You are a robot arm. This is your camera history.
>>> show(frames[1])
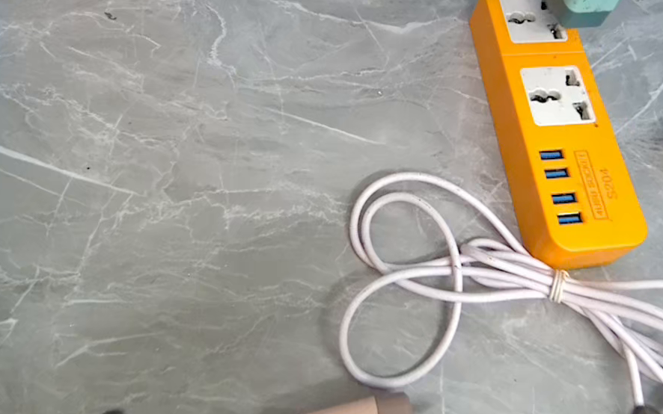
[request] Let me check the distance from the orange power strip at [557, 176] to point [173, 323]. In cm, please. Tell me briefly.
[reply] Looks like 19.0 cm.
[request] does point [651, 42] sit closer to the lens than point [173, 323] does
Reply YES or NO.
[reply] NO
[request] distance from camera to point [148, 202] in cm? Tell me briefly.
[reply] Somewhere near 26.1 cm.
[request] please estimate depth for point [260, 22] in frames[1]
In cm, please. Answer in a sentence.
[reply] It's 30.1 cm away.
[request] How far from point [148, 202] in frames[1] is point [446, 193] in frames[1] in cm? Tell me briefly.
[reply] Just about 15.1 cm.
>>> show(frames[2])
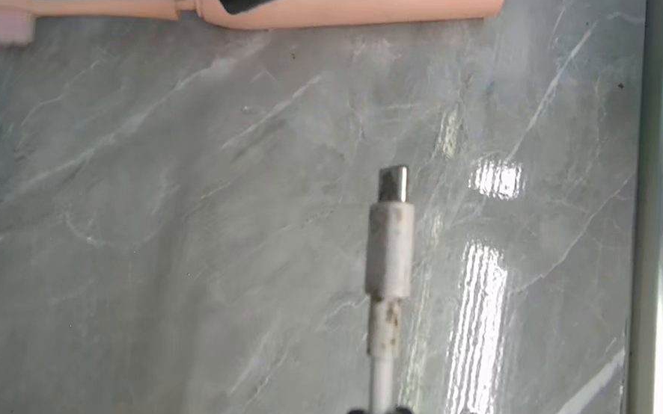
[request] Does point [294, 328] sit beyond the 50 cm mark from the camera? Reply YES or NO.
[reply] NO
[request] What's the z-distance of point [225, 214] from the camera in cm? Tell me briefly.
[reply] 21.9 cm.
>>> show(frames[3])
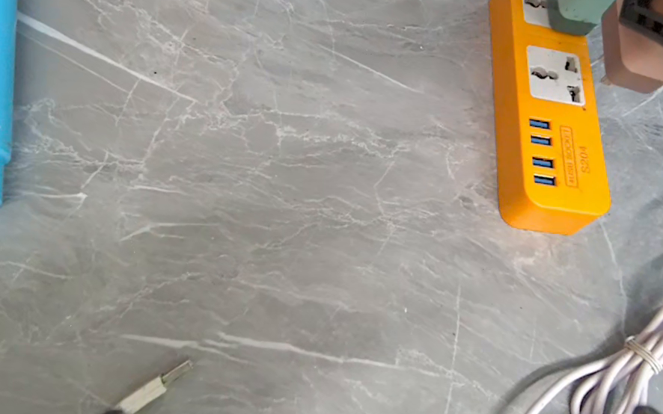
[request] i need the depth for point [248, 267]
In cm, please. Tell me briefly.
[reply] Around 25.4 cm.
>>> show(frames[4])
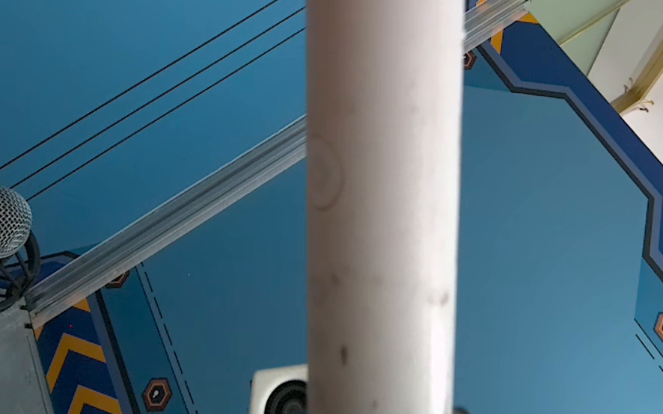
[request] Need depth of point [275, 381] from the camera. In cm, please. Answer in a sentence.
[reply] The camera is 20.6 cm from point [275, 381].
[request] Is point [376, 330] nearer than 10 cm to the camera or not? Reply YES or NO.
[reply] YES
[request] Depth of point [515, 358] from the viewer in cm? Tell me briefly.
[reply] Somewhere near 69.0 cm.
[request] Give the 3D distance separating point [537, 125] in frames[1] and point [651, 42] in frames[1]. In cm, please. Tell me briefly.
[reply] Looks like 13.3 cm.
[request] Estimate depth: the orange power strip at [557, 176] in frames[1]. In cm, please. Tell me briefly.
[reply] Somewhere near 23.6 cm.
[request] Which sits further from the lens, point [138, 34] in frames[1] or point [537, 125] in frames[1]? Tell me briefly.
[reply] point [138, 34] in frames[1]
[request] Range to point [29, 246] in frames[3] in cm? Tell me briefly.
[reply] 24.7 cm from the camera.
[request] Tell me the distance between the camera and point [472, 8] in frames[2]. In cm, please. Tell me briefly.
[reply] Close to 22.5 cm.
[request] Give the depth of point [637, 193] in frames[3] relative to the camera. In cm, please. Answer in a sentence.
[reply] It's roughly 29.2 cm from the lens.
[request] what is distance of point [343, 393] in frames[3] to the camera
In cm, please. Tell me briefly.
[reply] About 24.1 cm from the camera.
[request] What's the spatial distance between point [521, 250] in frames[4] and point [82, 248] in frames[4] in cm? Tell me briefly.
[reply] Just about 67.4 cm.
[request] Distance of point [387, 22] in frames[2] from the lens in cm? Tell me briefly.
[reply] 22.9 cm or so.
